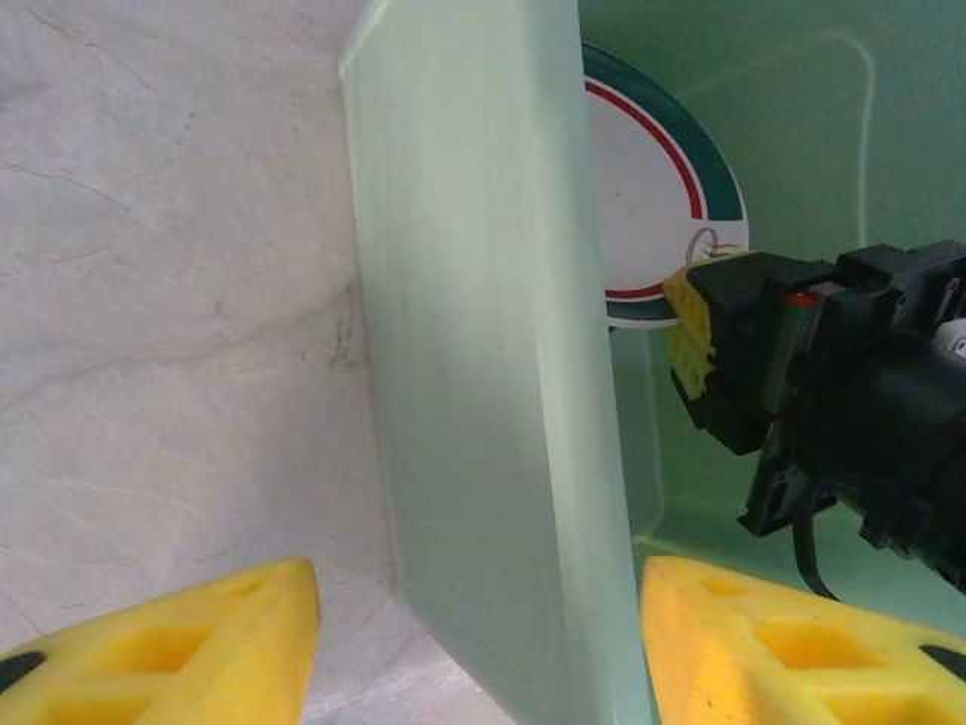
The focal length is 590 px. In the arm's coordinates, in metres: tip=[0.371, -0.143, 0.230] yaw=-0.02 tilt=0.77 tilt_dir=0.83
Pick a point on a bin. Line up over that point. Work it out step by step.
Bin: at (510, 407)
Spot straight below the gripper: (229, 484)
Error right in the picture ≈ 0.045 m
Error up in the picture ≈ 0.031 m
Picture right, in the arm's axes = (cos(yaw), sin(yaw)) = (cos(-0.02), sin(-0.02)) = (1.000, -0.020)
Picture up, in the arm's axes = (-sin(yaw), cos(yaw)) = (0.020, 1.000)
Move = error right × picture right + error up × picture up = 0.045 × (1.000, -0.020) + 0.031 × (0.020, 1.000) = (0.046, 0.030) m
Goal = tip + move = (0.371, -0.143) + (0.046, 0.030) = (0.417, -0.113) m
Length of the move = √(0.046² + 0.030²) = 0.055 m
Already lined up (within 0.02 m)? 0.055 ≥ 0.02, so no
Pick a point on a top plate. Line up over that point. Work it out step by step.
Top plate: at (672, 207)
Spot straight below the gripper: (229, 484)
Error right in the picture ≈ 0.182 m
Error up in the picture ≈ 0.131 m
Picture right, in the arm's axes = (cos(yaw), sin(yaw)) = (cos(-0.02), sin(-0.02)) = (1.000, -0.020)
Picture up, in the arm's axes = (-sin(yaw), cos(yaw)) = (0.020, 1.000)
Move = error right × picture right + error up × picture up = 0.182 × (1.000, -0.020) + 0.131 × (0.020, 1.000) = (0.185, 0.127) m
Goal = tip + move = (0.371, -0.143) + (0.185, 0.127) = (0.556, -0.016) m
Length of the move = √(0.185² + 0.127²) = 0.224 m
Already lined up (within 0.02 m)? 0.224 ≥ 0.02, so no
